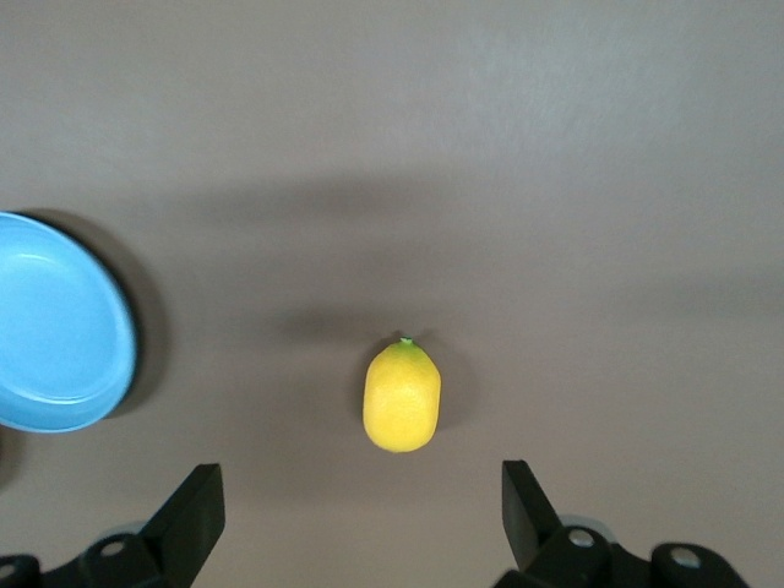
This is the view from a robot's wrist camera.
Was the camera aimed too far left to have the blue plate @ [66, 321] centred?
no
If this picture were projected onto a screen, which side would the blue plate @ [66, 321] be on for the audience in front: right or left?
left
